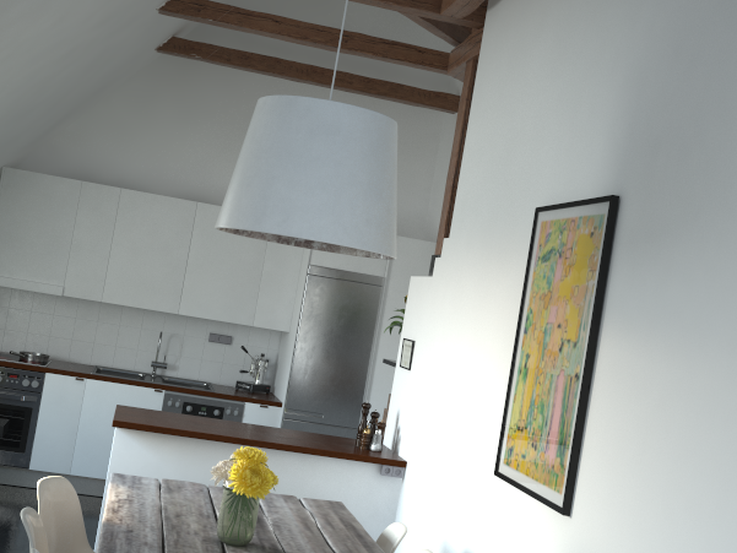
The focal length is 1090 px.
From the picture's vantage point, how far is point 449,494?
5.39 m

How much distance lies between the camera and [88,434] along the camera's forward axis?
8180 millimetres

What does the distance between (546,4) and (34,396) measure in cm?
493

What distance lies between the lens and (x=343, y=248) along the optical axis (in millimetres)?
4442

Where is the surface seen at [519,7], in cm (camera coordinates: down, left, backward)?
(-139, -78, -564)

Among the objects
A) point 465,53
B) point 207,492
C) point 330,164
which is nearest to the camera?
point 330,164

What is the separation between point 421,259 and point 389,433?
2.21 metres

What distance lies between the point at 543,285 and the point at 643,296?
34.3 inches

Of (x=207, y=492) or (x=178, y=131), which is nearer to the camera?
(x=207, y=492)

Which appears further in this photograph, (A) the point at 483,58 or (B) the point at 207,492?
(A) the point at 483,58

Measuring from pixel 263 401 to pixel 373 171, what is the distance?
15.7 feet

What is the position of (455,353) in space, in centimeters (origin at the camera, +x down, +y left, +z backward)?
(40, -46, -570)

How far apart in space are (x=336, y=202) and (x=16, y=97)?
355 cm

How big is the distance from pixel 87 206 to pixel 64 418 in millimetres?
1643

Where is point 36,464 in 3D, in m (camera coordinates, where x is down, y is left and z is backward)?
(1.40, 2.48, -8.11)

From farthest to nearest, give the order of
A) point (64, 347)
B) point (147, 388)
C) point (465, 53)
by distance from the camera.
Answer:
point (64, 347) → point (147, 388) → point (465, 53)

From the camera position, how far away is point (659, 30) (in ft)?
12.9

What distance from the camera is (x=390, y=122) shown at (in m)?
4.02

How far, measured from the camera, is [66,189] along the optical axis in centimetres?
841

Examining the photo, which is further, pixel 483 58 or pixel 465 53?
pixel 465 53

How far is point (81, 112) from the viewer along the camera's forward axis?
871 cm

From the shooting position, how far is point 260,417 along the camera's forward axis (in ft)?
27.7

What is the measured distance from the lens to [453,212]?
6481mm
